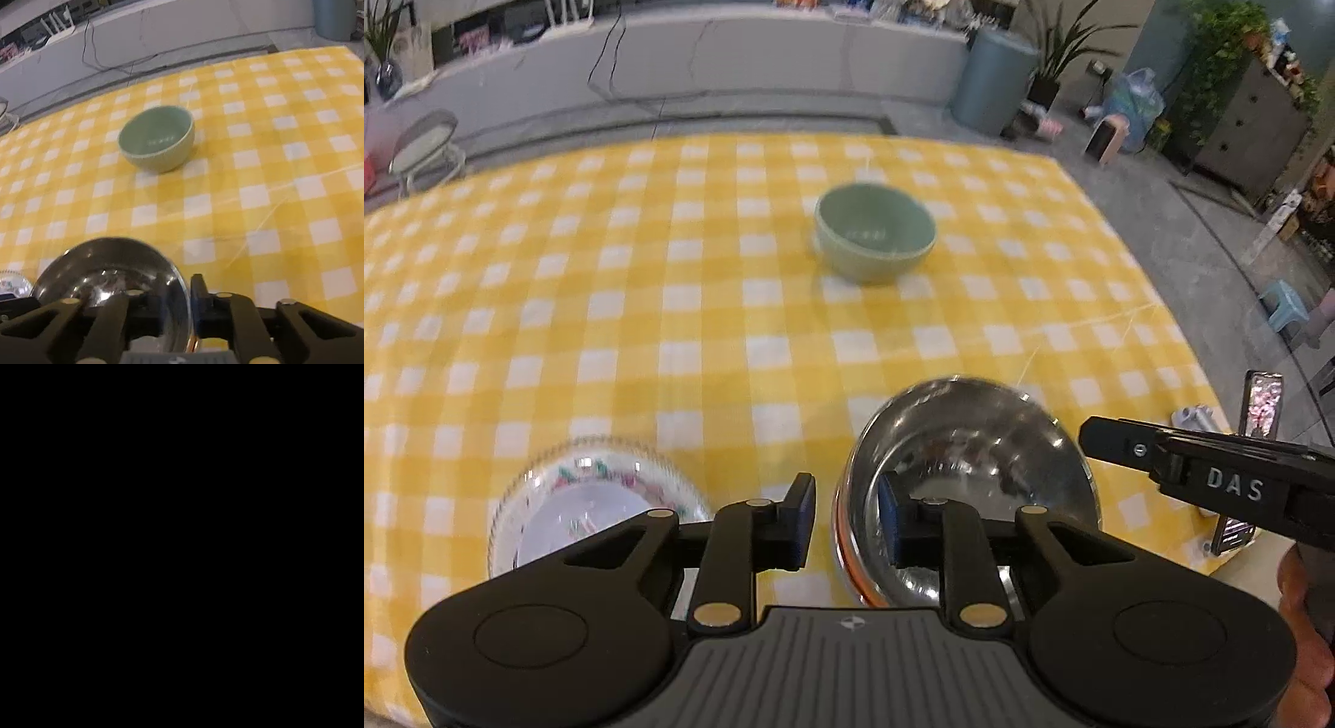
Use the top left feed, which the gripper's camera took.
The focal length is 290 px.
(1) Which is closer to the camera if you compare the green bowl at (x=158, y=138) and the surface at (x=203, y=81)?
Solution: The green bowl at (x=158, y=138)
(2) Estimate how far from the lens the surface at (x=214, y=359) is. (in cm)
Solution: 5.5 cm
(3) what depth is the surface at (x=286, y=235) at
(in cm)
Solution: 28.8 cm
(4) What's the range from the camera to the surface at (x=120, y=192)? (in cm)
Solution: 39.3 cm
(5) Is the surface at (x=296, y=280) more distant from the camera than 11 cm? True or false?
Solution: True
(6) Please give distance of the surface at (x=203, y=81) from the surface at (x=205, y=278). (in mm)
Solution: 365 mm
